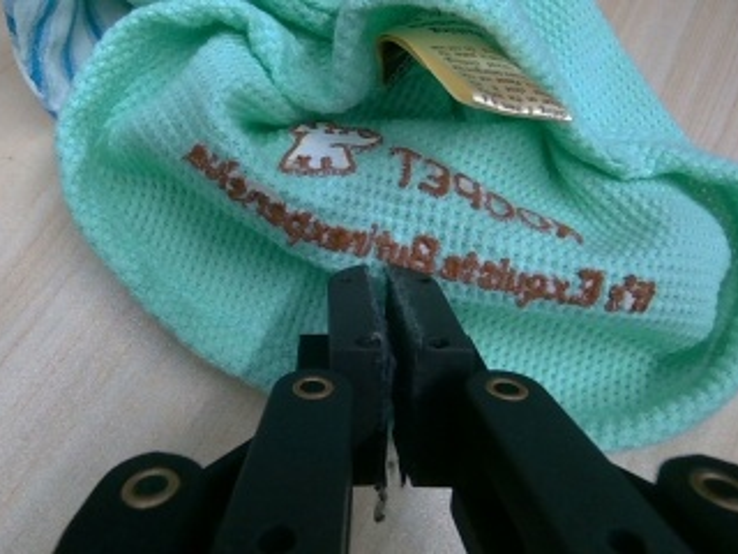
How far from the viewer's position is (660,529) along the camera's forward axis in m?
0.049

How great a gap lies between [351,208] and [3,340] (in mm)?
78

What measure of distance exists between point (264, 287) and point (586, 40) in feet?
0.319

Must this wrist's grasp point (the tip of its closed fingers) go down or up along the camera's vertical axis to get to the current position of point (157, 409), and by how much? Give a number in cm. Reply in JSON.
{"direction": "down", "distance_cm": 2.0}

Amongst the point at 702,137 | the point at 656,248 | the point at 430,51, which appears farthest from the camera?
the point at 702,137

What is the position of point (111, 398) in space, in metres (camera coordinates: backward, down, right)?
(-0.100, 0.025, -0.053)

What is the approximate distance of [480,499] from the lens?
0.068 metres

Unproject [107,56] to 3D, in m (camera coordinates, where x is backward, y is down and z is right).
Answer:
(-0.092, -0.042, -0.050)

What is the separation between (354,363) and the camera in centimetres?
7.2

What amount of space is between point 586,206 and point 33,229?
0.119m

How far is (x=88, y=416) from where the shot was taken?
9.8 centimetres

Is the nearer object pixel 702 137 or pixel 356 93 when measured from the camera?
pixel 356 93

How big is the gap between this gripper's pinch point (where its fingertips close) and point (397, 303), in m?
0.030

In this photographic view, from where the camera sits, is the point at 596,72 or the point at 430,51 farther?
the point at 596,72

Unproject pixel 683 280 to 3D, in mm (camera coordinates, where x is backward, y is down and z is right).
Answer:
(-105, 1, 63)

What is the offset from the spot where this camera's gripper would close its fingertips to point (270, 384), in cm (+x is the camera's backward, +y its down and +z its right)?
(2.4, 1.2, -2.0)

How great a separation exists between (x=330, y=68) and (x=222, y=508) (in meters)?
0.082

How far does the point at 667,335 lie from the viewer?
0.100 meters

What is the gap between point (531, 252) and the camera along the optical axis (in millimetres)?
102

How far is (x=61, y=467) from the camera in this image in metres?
0.094

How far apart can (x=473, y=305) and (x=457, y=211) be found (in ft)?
0.058

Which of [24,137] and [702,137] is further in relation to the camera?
[702,137]

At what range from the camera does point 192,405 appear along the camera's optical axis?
0.103m

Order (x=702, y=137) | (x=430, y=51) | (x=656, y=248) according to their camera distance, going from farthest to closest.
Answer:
(x=702, y=137)
(x=656, y=248)
(x=430, y=51)

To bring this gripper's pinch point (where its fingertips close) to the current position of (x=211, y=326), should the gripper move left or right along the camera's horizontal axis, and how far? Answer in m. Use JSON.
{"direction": "left", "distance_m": 0.031}

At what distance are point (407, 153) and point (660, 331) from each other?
0.193 feet

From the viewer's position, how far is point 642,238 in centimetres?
11.2
